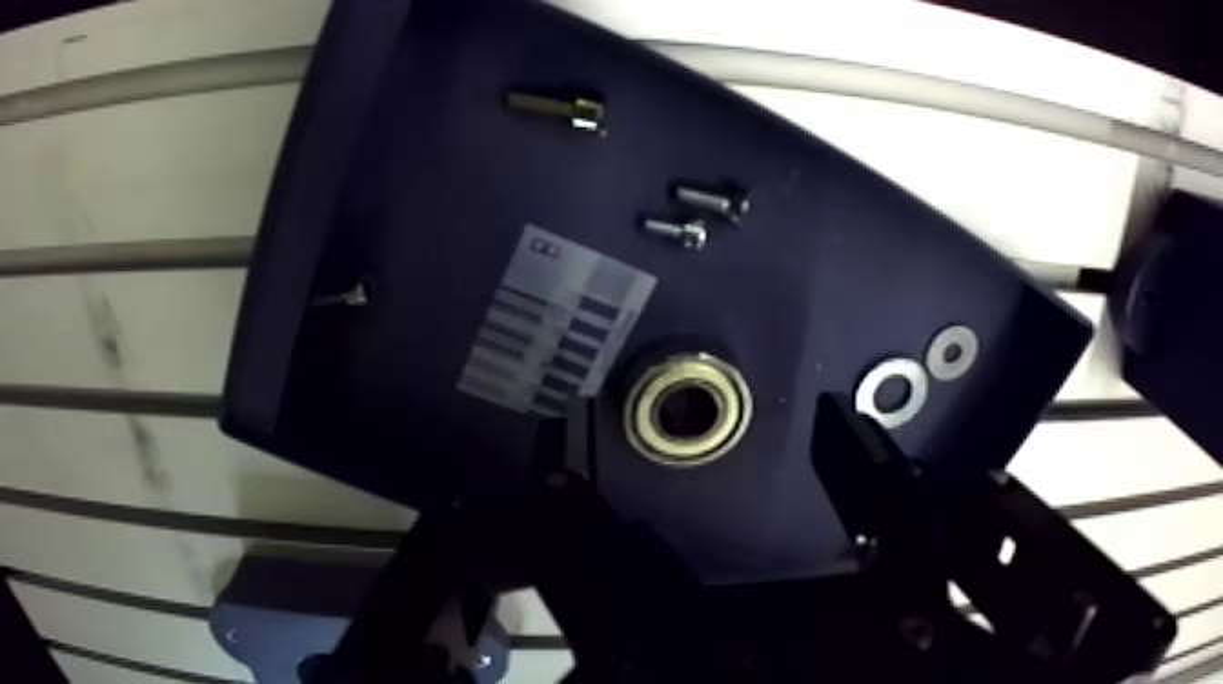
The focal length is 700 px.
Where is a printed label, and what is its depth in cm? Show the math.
Pixel: (554, 328)
Edges: (491, 304), (616, 359)
Size in pixels = √((616 − 491)² + (359 − 304)²) = 137 px
Real size ≈ 3.6 cm
Depth = focal length × real size ÷ size in pixels = 700 × 3.6 ÷ 137 = 18.4 cm
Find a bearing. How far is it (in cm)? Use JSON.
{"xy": [688, 413], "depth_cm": 18.5}
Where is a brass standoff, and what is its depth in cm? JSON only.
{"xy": [554, 110], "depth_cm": 15.0}
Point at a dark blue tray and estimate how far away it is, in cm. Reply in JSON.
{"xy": [421, 221], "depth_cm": 16.7}
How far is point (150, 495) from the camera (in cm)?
21.1
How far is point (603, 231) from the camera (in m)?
0.170
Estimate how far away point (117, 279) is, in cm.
17.6
